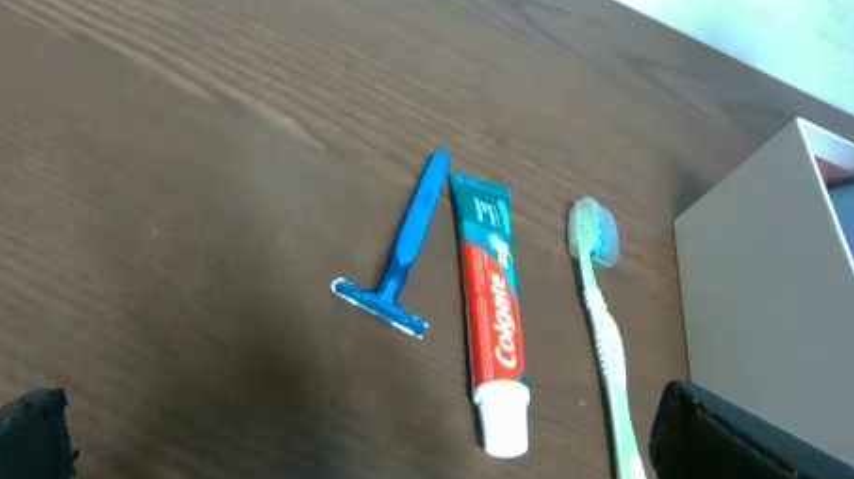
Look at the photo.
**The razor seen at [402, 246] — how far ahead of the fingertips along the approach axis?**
177 mm

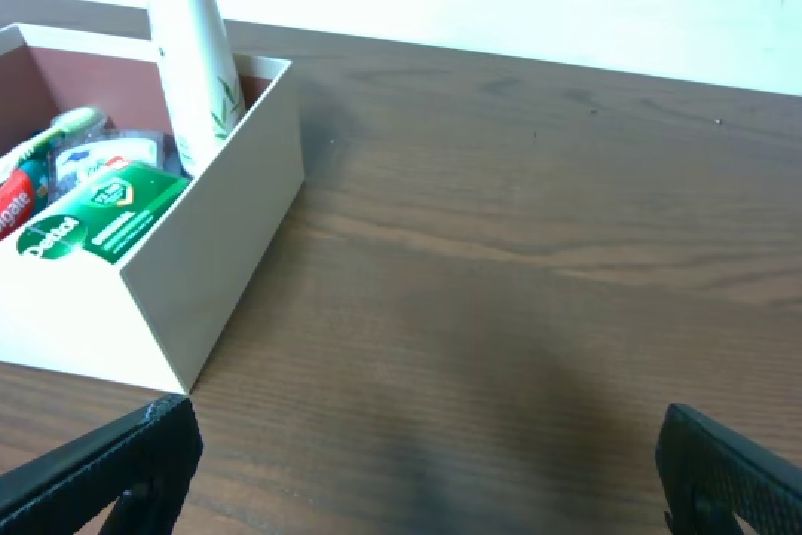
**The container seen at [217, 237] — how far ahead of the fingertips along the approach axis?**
158 mm

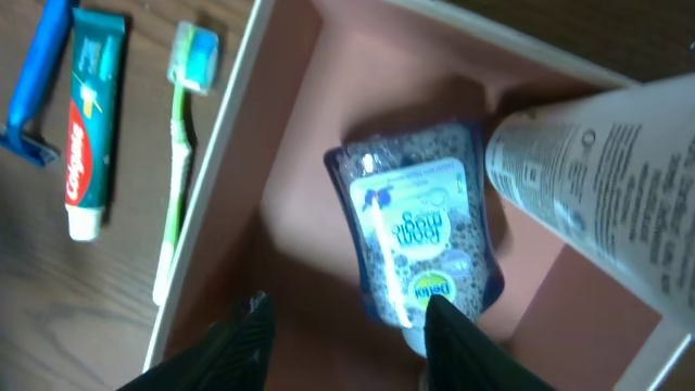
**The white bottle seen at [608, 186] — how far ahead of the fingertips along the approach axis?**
8 mm

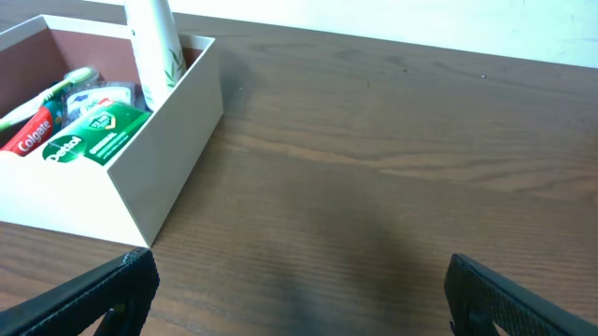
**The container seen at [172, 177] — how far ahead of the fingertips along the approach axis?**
161 mm

